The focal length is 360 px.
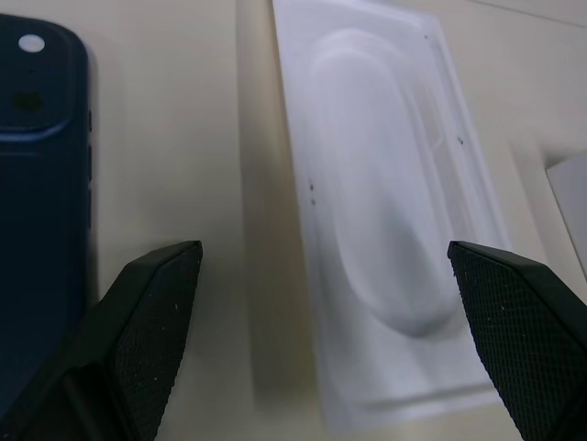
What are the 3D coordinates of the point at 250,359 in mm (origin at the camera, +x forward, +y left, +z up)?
(93, 11, -36)

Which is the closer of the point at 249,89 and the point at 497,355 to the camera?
the point at 497,355

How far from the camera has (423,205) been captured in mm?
136

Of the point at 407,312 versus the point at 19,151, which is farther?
the point at 407,312

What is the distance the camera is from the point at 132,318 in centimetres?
6.1

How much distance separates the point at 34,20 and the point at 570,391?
15.2cm

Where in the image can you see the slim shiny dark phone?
(38, 201)

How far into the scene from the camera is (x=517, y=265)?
0.07 m

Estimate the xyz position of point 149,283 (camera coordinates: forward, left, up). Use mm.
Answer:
(68, 27, -12)

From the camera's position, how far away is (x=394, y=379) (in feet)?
0.33

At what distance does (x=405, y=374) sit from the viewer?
0.339ft

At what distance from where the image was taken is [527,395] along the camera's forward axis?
0.07 metres

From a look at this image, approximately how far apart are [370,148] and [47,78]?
4.11 inches

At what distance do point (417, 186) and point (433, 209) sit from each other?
11mm

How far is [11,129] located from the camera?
8.8cm

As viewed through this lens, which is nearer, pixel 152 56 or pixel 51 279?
pixel 51 279

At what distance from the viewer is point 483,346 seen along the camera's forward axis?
8.0 centimetres

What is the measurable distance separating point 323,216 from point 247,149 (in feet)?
0.11
